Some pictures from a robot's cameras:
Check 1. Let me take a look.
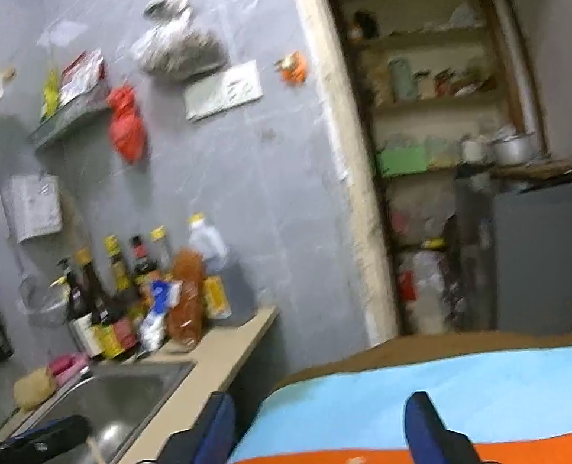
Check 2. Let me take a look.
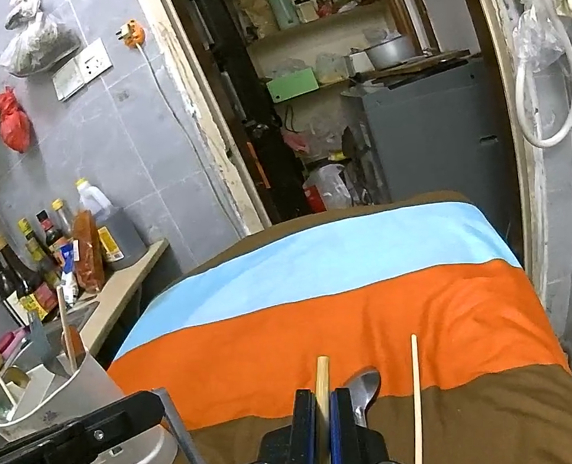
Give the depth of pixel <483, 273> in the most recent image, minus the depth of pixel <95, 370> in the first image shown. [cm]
-38.6cm.
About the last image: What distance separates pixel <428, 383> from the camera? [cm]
About 25.0cm.
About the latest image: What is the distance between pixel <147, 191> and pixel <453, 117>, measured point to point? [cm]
About 94.0cm.
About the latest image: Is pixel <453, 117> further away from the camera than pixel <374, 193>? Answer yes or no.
No.
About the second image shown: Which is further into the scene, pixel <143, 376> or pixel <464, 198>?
Pixel <464, 198>.
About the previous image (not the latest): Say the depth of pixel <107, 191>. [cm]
About 90.1cm.
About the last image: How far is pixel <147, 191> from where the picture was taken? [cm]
About 86.7cm.
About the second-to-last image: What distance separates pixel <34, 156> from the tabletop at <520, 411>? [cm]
About 116.9cm.
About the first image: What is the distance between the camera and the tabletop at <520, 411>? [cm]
About 30.7cm.
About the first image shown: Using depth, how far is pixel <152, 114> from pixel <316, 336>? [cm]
About 66.6cm.
